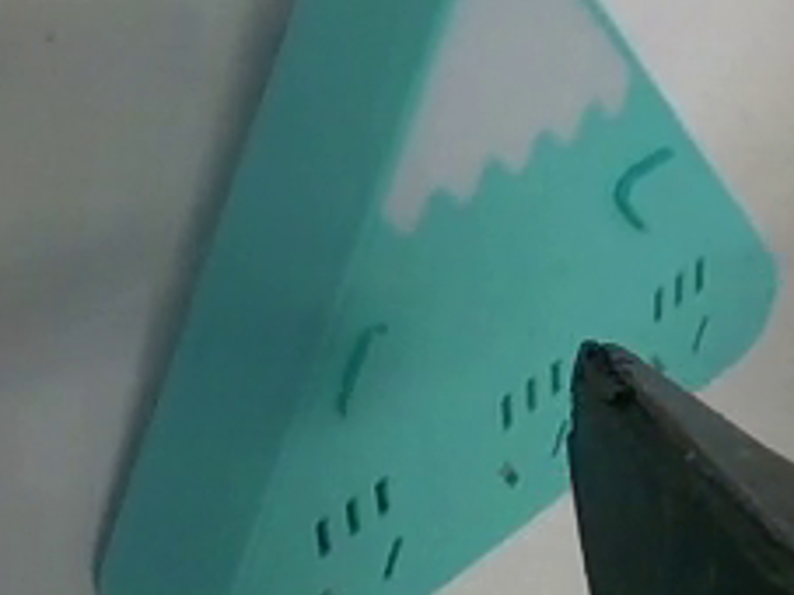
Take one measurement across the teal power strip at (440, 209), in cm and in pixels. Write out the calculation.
True span ≈ 10.4 cm
Edges: (141, 442), (636, 58)
Apparent span = √((636 − 141)² + (442 − 58)²) = 626 px
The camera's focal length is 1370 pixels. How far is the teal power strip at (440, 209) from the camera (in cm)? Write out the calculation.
Distance = focal length × true span ÷ apparent span = 1370 × 10.4 ÷ 626 = 22.8 cm
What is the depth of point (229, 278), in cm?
21.8
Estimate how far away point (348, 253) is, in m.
0.202
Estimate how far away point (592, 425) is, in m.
0.140
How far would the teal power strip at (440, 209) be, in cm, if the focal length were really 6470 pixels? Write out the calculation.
Distance = focal length × true span ÷ apparent span = 6470 × 10.4 ÷ 626 = 107.5 cm
